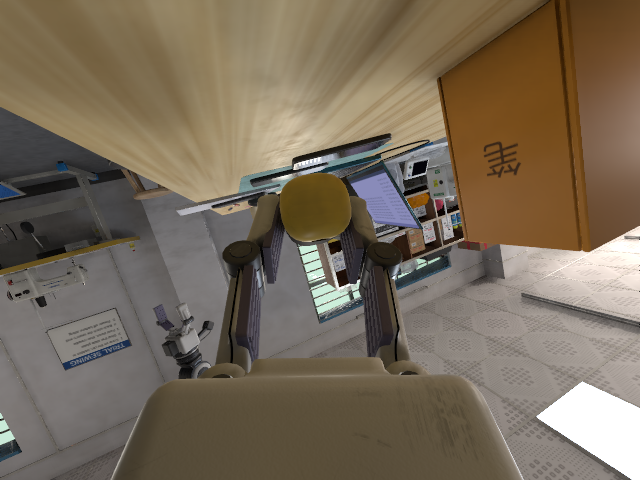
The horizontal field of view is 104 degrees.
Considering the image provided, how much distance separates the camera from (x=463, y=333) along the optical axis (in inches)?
123.55

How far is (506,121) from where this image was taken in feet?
0.511

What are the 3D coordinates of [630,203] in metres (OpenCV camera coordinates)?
(0.181, -0.021, 0.147)

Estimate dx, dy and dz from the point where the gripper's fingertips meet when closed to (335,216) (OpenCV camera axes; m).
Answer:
(0.011, -0.004, -0.030)

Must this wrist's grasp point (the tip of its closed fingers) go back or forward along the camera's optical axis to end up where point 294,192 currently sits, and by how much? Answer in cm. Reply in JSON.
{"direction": "back", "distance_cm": 3.0}

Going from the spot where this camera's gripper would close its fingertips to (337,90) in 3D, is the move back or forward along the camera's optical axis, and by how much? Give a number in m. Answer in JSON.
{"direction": "forward", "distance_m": 0.026}

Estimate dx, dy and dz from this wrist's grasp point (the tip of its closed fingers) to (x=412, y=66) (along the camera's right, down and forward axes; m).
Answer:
(0.062, -0.102, 0.021)

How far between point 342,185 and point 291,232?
30 mm

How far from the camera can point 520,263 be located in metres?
4.246

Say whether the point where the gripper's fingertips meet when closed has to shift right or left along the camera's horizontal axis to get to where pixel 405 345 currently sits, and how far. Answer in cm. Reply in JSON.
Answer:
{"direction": "right", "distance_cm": 3.2}

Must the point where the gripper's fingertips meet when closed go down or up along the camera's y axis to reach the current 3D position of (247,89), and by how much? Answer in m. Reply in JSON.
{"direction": "up", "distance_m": 0.072}

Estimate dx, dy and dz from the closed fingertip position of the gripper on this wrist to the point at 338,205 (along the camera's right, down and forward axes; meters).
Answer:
(0.012, -0.009, -0.029)

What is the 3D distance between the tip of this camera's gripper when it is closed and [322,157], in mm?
256

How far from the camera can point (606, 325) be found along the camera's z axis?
266.8cm

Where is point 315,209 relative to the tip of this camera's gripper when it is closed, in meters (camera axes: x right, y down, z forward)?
(0.002, -0.007, -0.032)

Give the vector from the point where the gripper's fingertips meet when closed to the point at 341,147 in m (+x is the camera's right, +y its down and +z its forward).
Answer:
(0.035, -0.125, 0.220)

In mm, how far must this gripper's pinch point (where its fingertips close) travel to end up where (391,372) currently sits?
84

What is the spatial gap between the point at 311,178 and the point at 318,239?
1.05 inches

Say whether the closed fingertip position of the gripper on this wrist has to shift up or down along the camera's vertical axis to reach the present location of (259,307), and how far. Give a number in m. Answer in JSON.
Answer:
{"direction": "down", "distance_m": 0.034}

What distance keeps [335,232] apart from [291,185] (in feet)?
0.091
